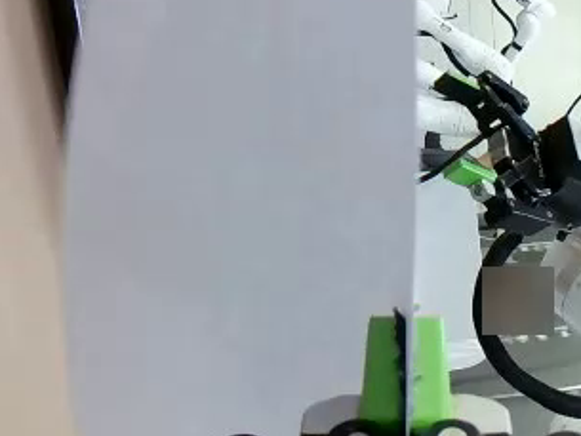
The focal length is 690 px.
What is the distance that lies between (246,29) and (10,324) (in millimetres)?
303

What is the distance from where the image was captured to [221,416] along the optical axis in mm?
199

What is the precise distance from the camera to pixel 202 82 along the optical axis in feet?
0.585

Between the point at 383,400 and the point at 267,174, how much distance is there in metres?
0.074

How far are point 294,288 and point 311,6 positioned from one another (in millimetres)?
71

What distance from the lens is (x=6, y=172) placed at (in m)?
0.403

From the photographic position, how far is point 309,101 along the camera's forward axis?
164 mm

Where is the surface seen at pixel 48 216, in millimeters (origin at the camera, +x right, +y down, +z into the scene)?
(-165, 1, 451)

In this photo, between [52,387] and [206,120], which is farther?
[52,387]

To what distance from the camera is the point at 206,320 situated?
19.5 cm

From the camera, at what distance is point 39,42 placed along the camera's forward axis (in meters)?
0.441

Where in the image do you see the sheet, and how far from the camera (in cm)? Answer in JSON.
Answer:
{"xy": [248, 103], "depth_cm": 17.2}

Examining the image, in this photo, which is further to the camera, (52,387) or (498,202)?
(498,202)

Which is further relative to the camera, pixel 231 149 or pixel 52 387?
pixel 52 387

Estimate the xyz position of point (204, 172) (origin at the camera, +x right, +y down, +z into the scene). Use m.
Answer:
(-0.023, -0.012, 0.184)

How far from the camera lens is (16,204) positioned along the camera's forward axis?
412 millimetres

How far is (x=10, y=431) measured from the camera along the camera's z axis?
38.2 cm

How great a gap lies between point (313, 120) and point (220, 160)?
3.0cm
